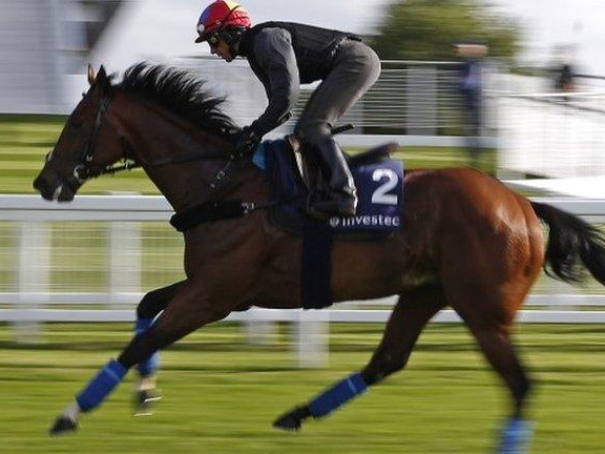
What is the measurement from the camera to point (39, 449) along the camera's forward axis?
11836mm

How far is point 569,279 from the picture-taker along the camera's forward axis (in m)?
12.9

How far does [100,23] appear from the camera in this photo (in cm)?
5900

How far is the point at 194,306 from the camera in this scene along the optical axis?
1198cm

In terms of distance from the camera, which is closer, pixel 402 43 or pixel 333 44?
pixel 333 44

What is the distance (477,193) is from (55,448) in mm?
1824

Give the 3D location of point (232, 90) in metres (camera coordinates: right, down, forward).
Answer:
(-0.74, -1.44, 35.65)

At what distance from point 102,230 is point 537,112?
13612mm

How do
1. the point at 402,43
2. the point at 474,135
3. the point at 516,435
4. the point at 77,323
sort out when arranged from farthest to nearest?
the point at 402,43 → the point at 474,135 → the point at 77,323 → the point at 516,435

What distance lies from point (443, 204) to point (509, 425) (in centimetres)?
102

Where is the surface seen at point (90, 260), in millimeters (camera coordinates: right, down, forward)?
(-1083, 169, 17179)

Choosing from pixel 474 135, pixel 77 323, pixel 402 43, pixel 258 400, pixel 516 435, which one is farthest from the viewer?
pixel 402 43

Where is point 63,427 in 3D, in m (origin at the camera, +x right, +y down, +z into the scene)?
(-0.83, 0.69, 11.63)

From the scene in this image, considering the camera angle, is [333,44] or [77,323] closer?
[333,44]

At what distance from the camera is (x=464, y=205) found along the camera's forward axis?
12271 mm

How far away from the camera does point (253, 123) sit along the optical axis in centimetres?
1217

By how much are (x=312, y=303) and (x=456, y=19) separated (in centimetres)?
5468

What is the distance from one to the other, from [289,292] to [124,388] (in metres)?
2.79

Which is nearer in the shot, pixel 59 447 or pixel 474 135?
pixel 59 447

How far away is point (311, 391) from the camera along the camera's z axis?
48.8 feet

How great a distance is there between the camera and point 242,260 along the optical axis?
12.1 metres

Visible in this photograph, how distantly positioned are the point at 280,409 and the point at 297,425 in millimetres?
1259

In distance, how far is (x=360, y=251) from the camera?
12.3 m
